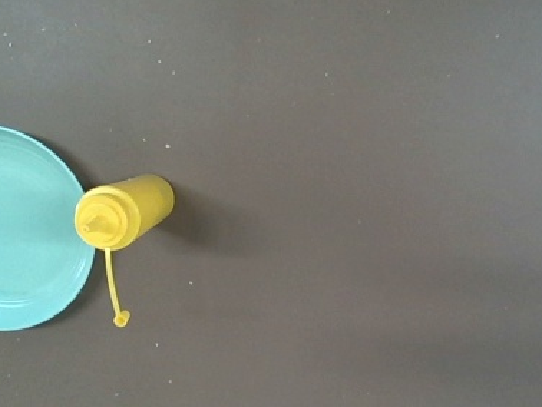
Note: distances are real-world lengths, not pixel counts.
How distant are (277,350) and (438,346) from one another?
0.544 feet

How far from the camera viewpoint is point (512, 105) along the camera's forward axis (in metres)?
0.522

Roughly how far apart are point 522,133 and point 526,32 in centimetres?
9.2

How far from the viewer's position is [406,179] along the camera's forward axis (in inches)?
21.02

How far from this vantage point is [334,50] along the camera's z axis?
20.51 inches

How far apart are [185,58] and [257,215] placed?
0.161 m

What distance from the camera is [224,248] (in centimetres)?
55.0

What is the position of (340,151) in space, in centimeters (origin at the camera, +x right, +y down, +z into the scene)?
(6.7, -4.9, 53.2)

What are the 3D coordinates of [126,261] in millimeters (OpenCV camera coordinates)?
(-143, 59, 555)

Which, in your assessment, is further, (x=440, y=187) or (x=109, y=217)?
(x=440, y=187)

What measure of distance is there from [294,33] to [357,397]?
14.52 inches

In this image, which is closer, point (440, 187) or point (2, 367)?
point (440, 187)

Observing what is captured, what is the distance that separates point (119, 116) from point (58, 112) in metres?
0.058

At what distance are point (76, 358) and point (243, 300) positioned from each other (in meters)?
0.186

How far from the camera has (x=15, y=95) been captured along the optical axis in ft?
1.758

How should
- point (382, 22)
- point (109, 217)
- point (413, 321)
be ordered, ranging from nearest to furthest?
point (109, 217)
point (382, 22)
point (413, 321)

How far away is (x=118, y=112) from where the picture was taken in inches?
21.07

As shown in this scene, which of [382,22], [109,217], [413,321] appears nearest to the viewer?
[109,217]

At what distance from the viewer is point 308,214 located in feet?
1.777

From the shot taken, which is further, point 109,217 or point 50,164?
point 50,164

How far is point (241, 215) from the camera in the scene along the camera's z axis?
54.4 centimetres

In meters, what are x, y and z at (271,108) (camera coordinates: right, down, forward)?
(0.001, -0.088, 0.530)

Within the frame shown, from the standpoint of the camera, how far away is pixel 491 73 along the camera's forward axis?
51.9cm
